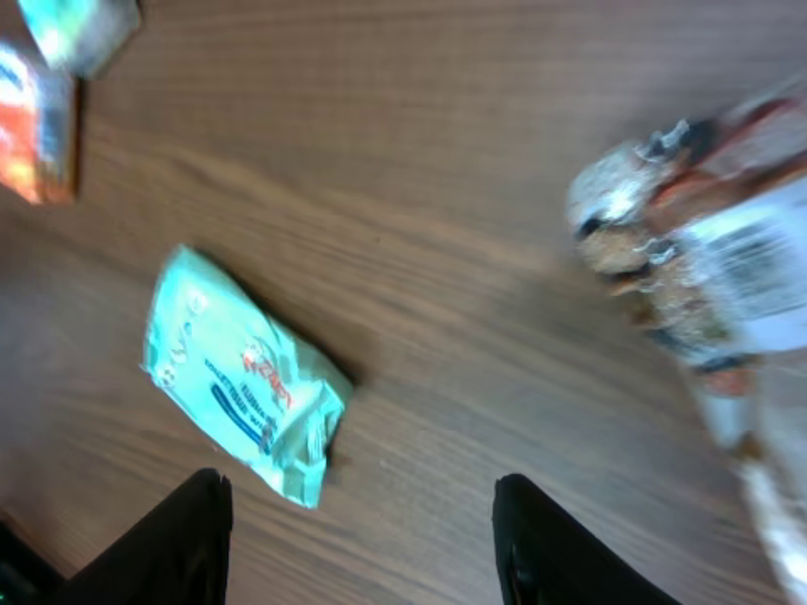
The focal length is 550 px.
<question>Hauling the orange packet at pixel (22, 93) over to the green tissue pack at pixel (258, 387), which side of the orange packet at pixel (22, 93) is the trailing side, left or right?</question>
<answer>Left</answer>
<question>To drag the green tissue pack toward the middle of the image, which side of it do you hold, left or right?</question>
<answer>Right</answer>
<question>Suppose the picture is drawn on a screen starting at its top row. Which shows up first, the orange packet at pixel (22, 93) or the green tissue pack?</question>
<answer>The orange packet</answer>
